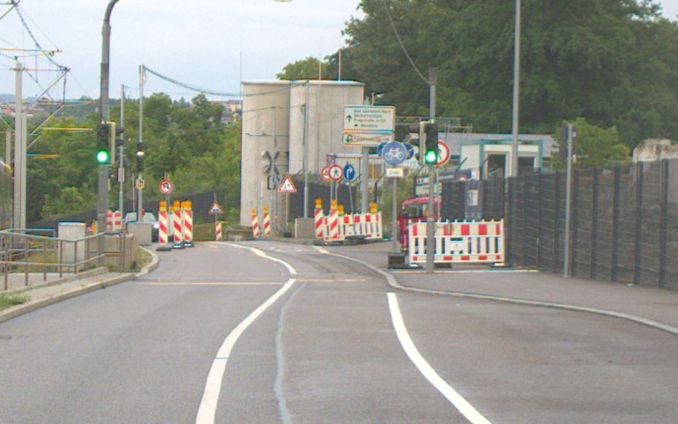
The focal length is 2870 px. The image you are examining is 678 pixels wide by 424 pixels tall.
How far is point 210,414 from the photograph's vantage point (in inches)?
797

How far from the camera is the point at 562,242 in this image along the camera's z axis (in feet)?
204

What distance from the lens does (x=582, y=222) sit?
65758 mm

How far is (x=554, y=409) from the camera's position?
67.7 feet

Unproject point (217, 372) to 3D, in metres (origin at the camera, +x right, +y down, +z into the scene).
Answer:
(-1.05, 1.38, 24.85)

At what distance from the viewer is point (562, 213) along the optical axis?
61.8 meters

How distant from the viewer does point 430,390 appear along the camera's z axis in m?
22.3

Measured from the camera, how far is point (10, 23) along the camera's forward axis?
79.3m

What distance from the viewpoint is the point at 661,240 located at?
49520 millimetres

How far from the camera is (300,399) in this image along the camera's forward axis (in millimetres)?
21459
